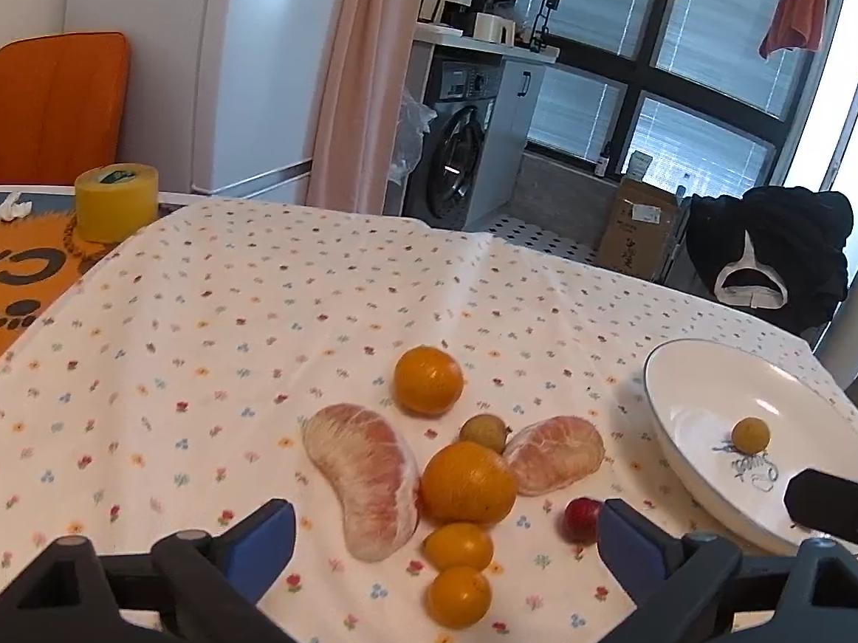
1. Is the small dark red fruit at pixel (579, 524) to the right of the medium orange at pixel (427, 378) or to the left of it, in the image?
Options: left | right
right
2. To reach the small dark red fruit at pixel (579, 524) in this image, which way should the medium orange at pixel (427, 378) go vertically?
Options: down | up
down
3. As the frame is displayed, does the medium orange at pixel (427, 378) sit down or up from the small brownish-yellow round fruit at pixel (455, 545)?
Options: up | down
up
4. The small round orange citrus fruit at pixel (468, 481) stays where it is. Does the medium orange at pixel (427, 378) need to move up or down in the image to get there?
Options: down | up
down
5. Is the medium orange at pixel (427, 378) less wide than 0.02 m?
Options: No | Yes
No
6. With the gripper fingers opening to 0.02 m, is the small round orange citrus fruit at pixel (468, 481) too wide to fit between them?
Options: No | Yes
Yes
